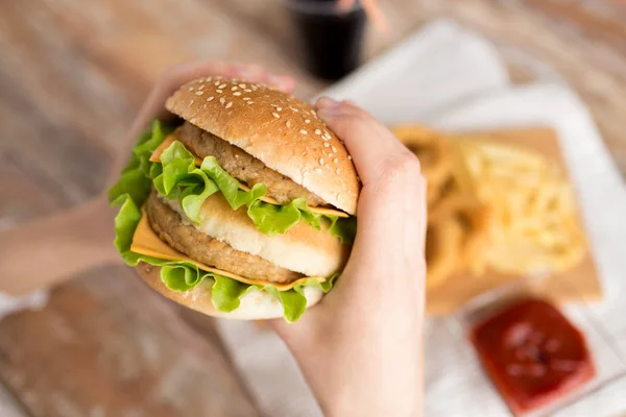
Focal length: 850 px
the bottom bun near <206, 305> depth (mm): 422
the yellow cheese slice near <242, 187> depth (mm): 417
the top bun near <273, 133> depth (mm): 411
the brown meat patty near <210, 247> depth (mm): 420
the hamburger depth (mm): 405
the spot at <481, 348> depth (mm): 568
